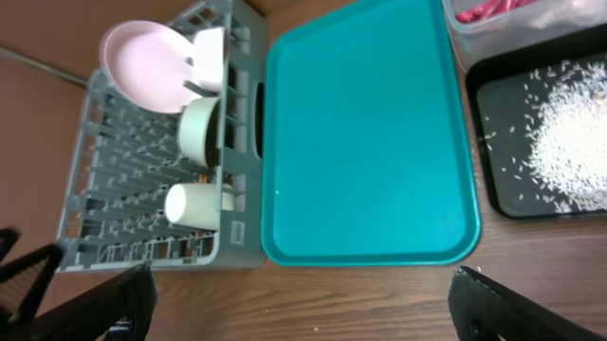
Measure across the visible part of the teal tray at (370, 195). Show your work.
True size ≈ 30.7 cm
Edge pixels: (265, 133), (465, 133)
Size in the image = 465 − 265 = 200 px
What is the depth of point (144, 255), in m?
0.62
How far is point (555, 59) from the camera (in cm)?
33.8
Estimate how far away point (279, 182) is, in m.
0.51
